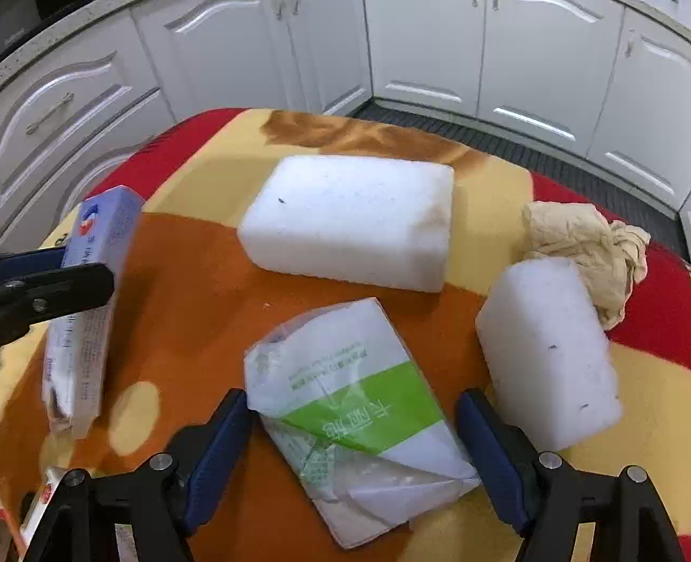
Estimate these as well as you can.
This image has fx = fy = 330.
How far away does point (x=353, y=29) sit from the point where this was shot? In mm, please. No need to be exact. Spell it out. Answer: nine hundred sixty-six millimetres
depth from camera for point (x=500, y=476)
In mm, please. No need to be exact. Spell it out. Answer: sixty-six millimetres
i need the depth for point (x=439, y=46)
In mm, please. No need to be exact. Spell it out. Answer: nine hundred fifty-three millimetres
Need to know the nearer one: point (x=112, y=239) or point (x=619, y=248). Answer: point (x=619, y=248)
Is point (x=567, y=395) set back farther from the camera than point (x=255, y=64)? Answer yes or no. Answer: no
